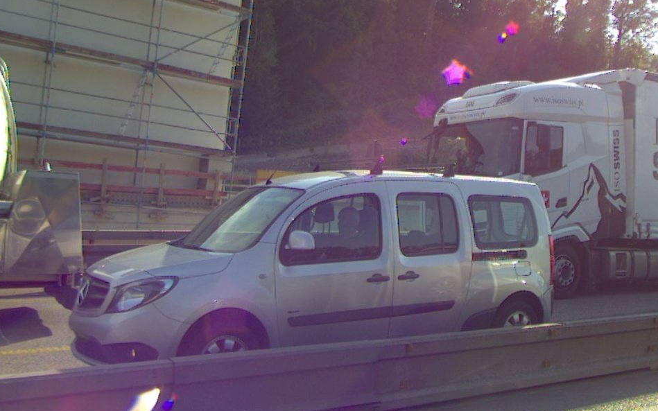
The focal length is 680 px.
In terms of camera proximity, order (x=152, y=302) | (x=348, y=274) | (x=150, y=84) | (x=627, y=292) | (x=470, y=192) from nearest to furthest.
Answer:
(x=152, y=302) < (x=348, y=274) < (x=470, y=192) < (x=627, y=292) < (x=150, y=84)

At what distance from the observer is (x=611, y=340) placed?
644 centimetres

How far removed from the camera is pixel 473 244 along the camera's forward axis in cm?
636

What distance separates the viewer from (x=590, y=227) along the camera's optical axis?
39.0 ft

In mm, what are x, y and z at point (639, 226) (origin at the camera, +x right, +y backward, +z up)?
(5852, -12815, -376)

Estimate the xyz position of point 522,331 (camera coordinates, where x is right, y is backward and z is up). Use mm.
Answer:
(1628, -5722, -1018)

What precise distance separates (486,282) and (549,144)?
6066mm

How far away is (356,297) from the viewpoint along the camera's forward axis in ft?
18.6

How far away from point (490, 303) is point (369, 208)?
4.78ft

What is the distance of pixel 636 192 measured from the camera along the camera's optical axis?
1273 cm

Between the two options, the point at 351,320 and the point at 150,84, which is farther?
the point at 150,84

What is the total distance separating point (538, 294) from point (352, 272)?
2332 mm

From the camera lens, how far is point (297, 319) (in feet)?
17.8

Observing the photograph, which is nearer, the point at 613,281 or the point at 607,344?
the point at 607,344

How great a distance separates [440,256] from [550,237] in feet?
5.16

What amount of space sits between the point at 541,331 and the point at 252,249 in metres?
2.58

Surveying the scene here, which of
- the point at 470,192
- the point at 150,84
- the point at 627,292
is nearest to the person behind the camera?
the point at 470,192

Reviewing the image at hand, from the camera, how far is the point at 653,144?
13.0 m

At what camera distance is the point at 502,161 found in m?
11.2

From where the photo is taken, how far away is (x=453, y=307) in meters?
6.32

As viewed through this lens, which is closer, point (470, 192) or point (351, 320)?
point (351, 320)

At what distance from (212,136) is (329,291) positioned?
50.5 ft

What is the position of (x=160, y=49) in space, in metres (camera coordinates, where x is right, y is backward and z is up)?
(-4.75, -19.30, 4.23)
